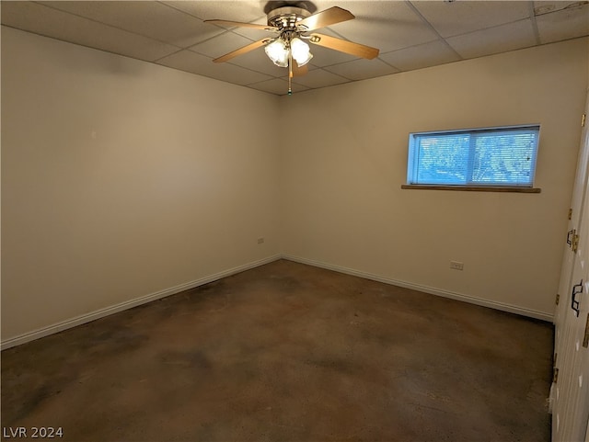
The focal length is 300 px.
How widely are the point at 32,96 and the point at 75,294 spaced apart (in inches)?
69.8

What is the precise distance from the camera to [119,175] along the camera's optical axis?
306cm

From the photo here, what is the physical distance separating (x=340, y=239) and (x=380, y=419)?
2.70 metres

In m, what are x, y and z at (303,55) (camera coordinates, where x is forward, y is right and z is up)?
(2.13, 0.06, 1.17)

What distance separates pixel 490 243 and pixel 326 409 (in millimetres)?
2420

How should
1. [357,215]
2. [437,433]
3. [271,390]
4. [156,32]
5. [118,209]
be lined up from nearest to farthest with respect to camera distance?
1. [437,433]
2. [271,390]
3. [156,32]
4. [118,209]
5. [357,215]

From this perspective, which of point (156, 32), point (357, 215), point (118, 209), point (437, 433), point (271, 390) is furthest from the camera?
point (357, 215)

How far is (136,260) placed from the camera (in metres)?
3.29

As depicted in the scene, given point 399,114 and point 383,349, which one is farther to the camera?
point 399,114

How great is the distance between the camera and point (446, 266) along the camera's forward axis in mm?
3469

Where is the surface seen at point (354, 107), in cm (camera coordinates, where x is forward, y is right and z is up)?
(393, 78, 149)

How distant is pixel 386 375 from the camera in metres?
2.20

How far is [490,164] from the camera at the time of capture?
315 cm

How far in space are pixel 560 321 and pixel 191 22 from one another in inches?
143

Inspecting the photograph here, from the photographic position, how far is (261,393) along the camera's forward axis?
2018 mm

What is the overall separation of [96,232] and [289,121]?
2.99 metres

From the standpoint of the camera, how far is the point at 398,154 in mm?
3678

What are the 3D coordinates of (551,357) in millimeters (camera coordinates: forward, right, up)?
(2371, 2019, -1076)

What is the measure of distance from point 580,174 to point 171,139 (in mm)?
3746

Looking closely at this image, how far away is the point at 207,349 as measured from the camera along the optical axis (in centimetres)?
251

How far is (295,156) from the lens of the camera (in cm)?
464

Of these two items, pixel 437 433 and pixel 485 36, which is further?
pixel 485 36
